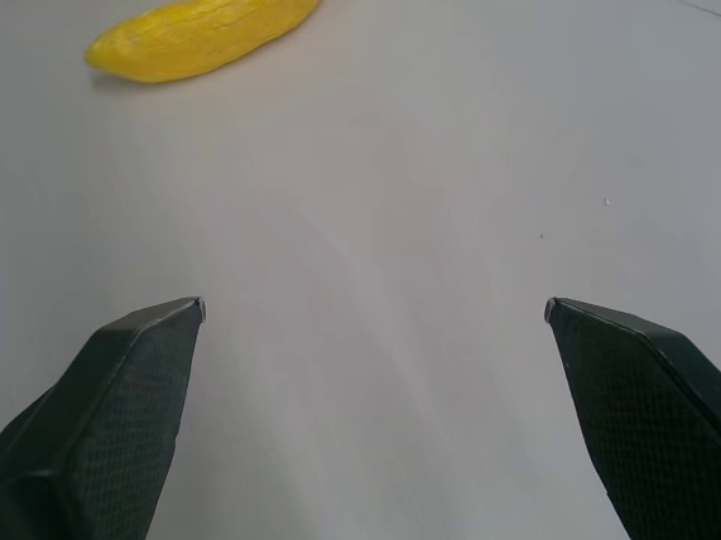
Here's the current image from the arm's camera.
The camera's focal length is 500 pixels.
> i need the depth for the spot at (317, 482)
Around 16.3cm.
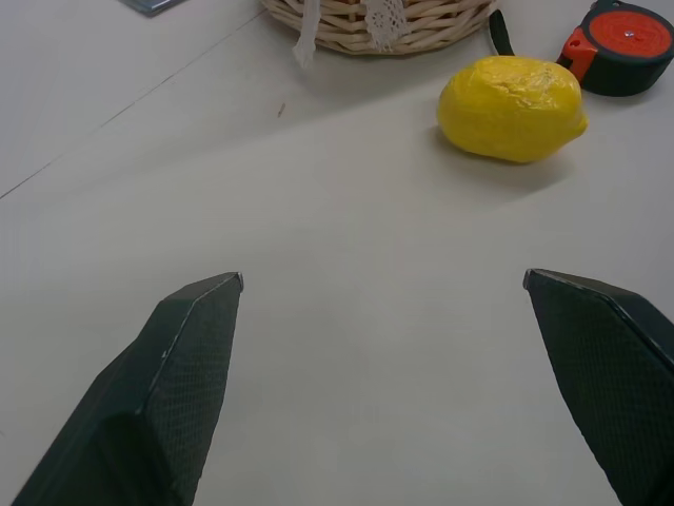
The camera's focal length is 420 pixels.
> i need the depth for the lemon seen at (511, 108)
Around 21.1cm.
